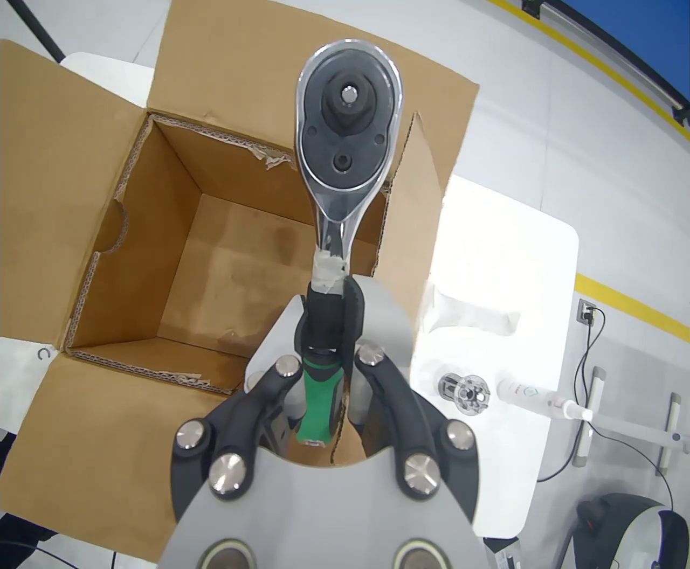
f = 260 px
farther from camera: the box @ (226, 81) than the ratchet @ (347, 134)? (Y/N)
Y

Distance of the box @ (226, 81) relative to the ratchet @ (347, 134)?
0.226 meters

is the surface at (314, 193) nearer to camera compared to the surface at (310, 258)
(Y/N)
Y

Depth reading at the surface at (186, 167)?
0.317 meters

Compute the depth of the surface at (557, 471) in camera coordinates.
1.052 meters

